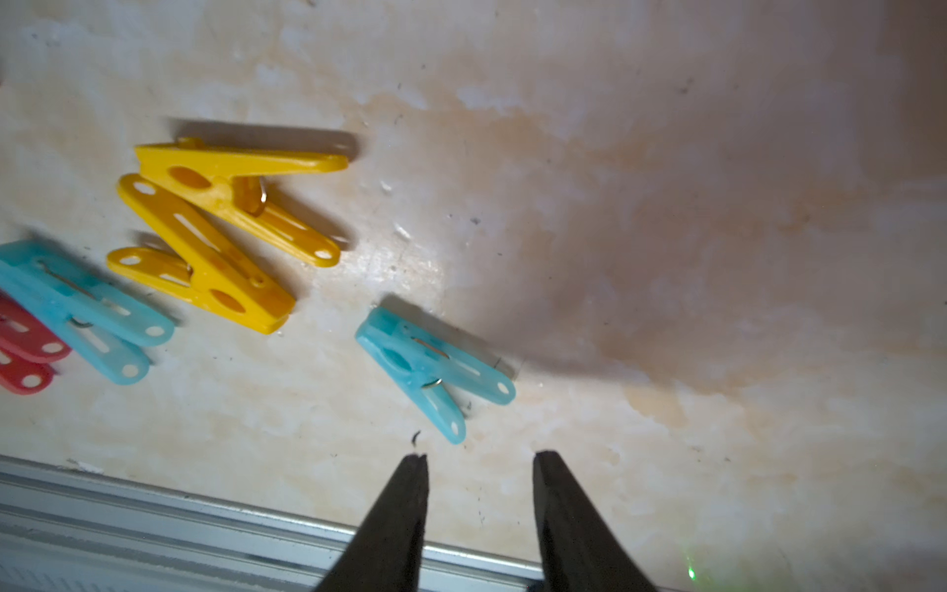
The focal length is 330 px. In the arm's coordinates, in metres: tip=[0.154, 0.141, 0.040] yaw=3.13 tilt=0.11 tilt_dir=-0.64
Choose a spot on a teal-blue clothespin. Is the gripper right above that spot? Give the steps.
Teal-blue clothespin: at (425, 370)
Going straight down, the gripper lands at: (484, 396)
Offset right in the picture ≈ -0.018 m
Offset up in the picture ≈ 0.019 m
Picture right, in the arm's axes = (cos(yaw), sin(yaw)) = (cos(3.13), sin(3.13)) = (-1.000, 0.012)
Picture up, in the arm's axes = (-sin(yaw), cos(yaw)) = (-0.012, -1.000)
Move = offset right × picture right + offset up × picture up = -0.018 × (-1.000, 0.012) + 0.019 × (-0.012, -1.000) = (0.018, -0.019) m
Target = tip + move = (0.154, 0.141) + (0.018, -0.019) = (0.172, 0.122) m
Length of the move = √(0.018² + (-0.019)²) = 0.026 m
Lined up (within 0.02 m)? 0.026 ≥ 0.02, so no
